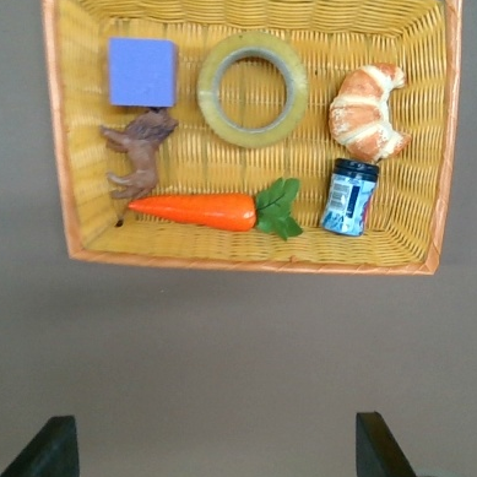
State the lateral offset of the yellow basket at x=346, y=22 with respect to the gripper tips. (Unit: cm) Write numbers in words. right eleven centimetres
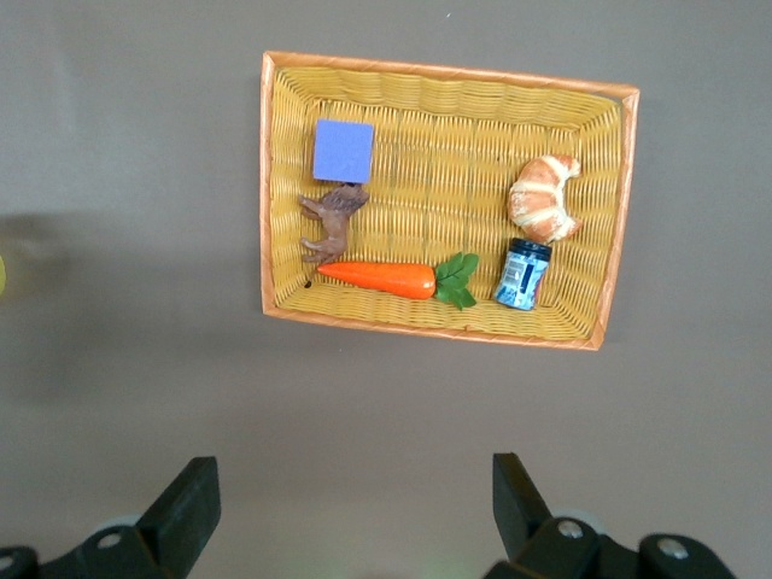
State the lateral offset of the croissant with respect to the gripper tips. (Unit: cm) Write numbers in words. right eighteen centimetres
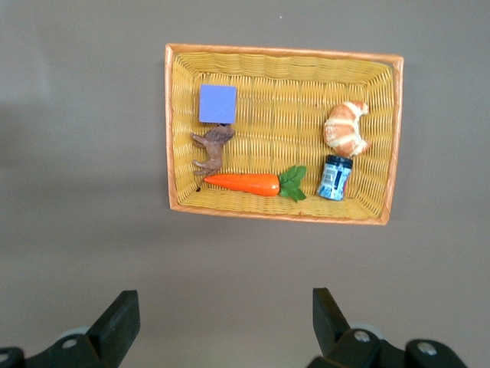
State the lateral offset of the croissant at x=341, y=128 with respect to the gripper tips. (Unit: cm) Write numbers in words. right eighteen centimetres
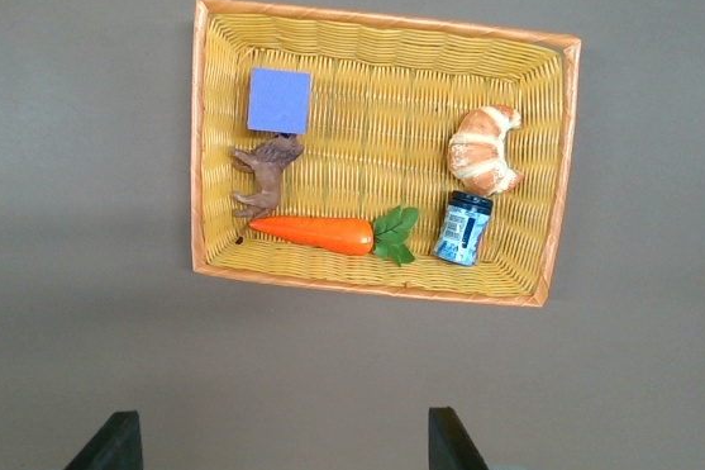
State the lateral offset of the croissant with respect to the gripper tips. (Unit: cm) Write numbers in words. right eighteen centimetres
